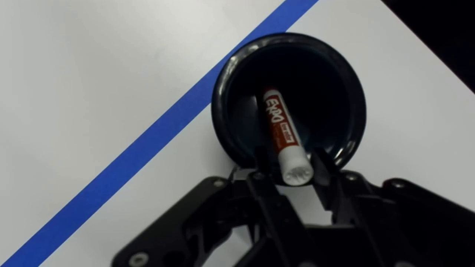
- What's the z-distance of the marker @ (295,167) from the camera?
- around 16.1 cm
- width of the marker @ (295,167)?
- around 1.7 cm
